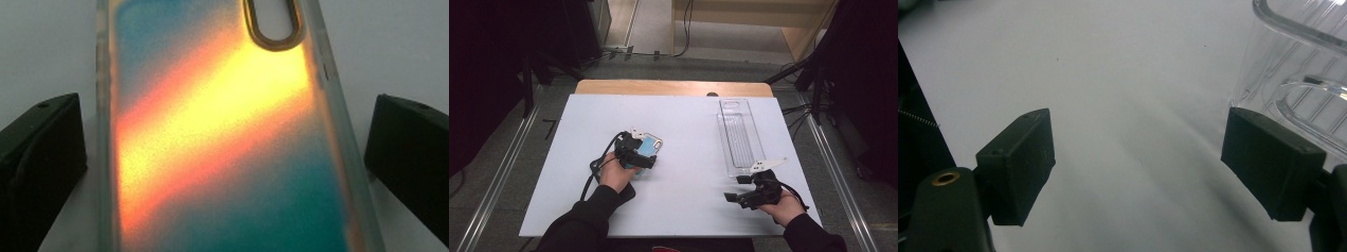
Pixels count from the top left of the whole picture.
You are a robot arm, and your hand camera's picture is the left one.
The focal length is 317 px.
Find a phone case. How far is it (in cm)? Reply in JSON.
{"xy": [215, 119], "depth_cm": 10.2}
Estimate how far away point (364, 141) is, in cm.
9.9
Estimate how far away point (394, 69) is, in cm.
10.7
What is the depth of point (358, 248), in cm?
8.8
